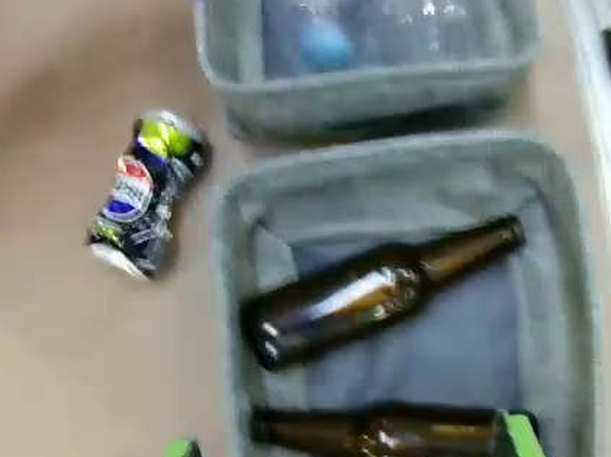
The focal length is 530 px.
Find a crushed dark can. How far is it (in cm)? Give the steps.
Location: (169, 154)
Opposite edges: (117, 267), (181, 119)
Span in pixels = sqrt((181 - 117)^2 + (267 - 119)^2) = 161 px
Physical span ≈ 11.9 cm
Depth = focal length * physical span / span in pixels = 530 * 11.9 / 161 = 39.2 cm
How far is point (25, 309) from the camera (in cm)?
46.4
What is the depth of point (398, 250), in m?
0.323
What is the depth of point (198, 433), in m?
0.410
